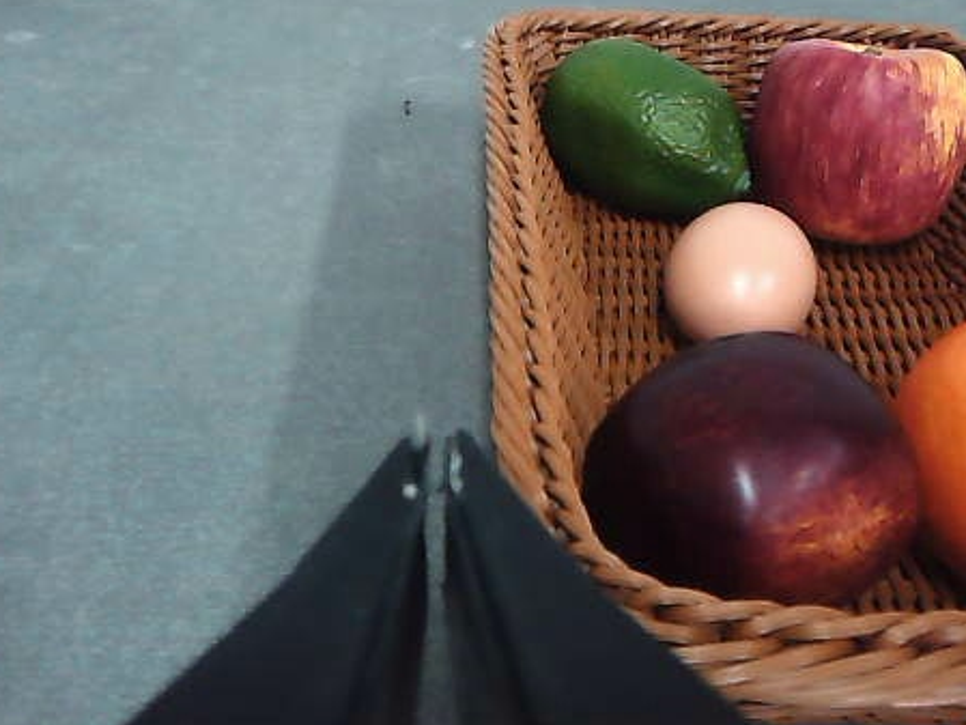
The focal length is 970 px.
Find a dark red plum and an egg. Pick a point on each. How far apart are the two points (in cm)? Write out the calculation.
Dark red plum: pixel (754, 467), depth ~ 19.3 cm
Egg: pixel (741, 269), depth ~ 28.3 cm
Offset across the image ~ 4.3 cm
Depth offset = 28.3 - 19.3 = 9.0 cm
Total distance = sqrt(offset across the image**2 + depth offset**2) = sqrt(4.3**2 + 9.0**2) = 10.0 cm
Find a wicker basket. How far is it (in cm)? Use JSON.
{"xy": [530, 360], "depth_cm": 22.1}
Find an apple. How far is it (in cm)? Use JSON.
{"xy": [861, 140], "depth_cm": 31.9}
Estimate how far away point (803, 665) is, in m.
0.157
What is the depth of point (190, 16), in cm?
55.8
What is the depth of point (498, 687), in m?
0.079
